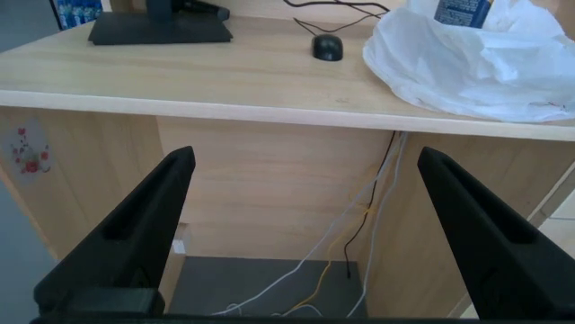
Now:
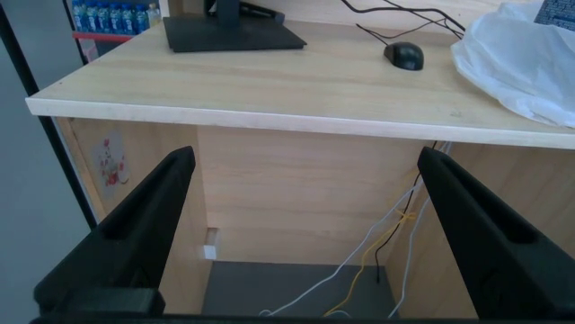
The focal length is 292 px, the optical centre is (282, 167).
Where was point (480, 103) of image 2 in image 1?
[375, 92]
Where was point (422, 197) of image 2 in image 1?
[383, 191]
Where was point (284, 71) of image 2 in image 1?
[195, 62]
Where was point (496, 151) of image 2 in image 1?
[439, 145]
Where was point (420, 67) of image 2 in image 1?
[339, 58]
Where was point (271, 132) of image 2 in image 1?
[228, 127]
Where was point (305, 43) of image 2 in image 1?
[231, 37]
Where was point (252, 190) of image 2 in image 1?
[215, 184]
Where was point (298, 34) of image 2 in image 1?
[230, 28]
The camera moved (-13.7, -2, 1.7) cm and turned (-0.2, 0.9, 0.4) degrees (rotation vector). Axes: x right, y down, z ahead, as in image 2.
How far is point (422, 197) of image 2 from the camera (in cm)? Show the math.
Same point in image 1: (383, 191)
Lens distortion: small
Without the rotation = (383, 191) rotated by (0.2, -0.9, -0.4) degrees = (378, 189)
Parallax in x = 378 - 422 = -44 px
Pixels from centre = 378 - 282 = 96 px
Depth = (focal length · move right - pixels from centre · move ahead) / parallax = (292 · (-13.7) - 96 · 1.7) / (-44) = (-4000.4 - 163.2) / (-44) = -4163.6 / (-44) = 94.6 cm
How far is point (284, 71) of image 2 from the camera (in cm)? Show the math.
Same point in image 1: (195, 62)
Lens distortion: small
Without the rotation = (195, 62) rotated by (0.2, -0.9, -0.4) degrees = (189, 61)
Parallax in x = 189 - 284 = -95 px
Pixels from centre = 189 - 282 = -93 px
Depth = (focal length · move right - pixels from centre · move ahead) / parallax = (292 · (-13.7) - (-93) · 1.7) / (-95) = (-4000.4 - (-158.1)) / (-95) = -3842.3 / (-95) = 40.4 cm
